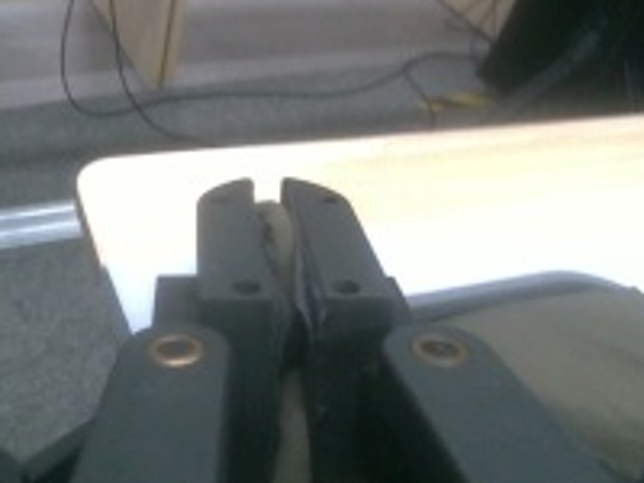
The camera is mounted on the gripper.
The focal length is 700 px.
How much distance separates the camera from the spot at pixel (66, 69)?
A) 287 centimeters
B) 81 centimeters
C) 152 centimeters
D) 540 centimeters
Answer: C) 152 centimeters
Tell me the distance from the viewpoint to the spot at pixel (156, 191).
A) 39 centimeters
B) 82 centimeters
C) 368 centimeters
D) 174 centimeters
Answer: A) 39 centimeters
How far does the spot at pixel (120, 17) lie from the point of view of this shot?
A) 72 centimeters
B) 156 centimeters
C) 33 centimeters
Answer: B) 156 centimeters
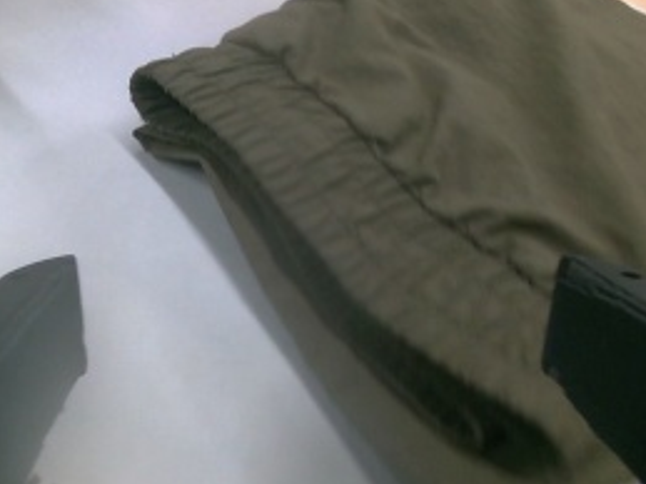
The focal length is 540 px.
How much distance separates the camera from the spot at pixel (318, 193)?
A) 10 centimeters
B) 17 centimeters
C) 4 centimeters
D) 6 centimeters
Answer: B) 17 centimeters
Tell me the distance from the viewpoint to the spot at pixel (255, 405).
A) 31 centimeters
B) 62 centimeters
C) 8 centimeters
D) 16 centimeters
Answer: D) 16 centimeters
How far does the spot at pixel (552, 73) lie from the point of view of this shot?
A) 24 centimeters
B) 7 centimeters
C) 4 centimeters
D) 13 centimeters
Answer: A) 24 centimeters
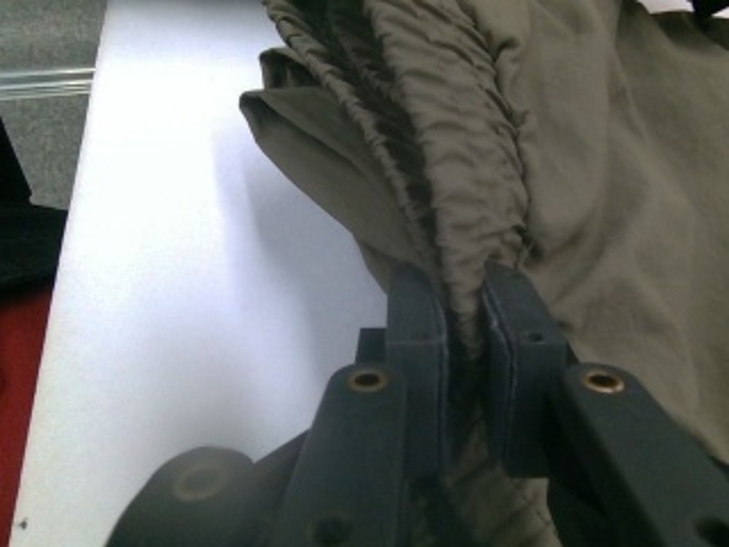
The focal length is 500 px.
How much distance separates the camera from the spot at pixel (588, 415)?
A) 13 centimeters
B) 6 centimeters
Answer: B) 6 centimeters
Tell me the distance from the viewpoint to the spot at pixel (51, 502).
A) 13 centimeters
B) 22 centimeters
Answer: A) 13 centimeters
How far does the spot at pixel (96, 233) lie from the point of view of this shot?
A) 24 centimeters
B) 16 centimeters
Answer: B) 16 centimeters
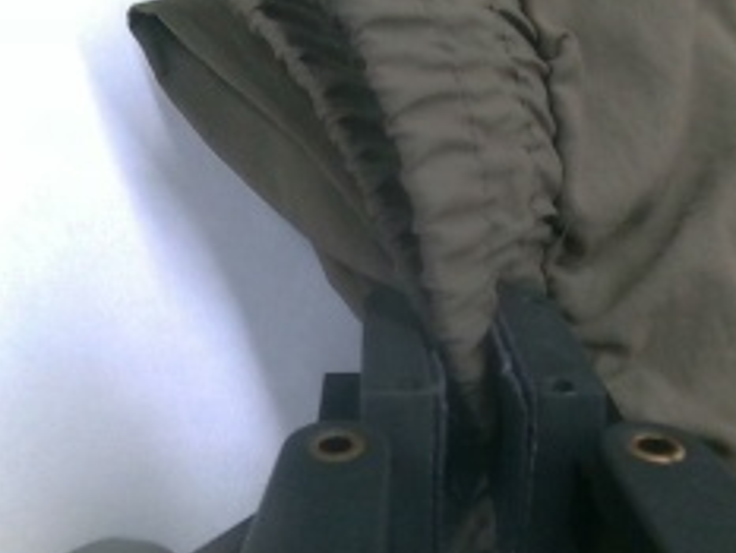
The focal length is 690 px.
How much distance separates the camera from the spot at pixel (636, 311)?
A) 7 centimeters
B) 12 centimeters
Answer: B) 12 centimeters
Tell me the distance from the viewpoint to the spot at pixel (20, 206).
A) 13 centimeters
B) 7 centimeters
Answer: A) 13 centimeters
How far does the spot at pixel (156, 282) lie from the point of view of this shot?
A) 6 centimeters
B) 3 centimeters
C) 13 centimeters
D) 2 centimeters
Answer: C) 13 centimeters
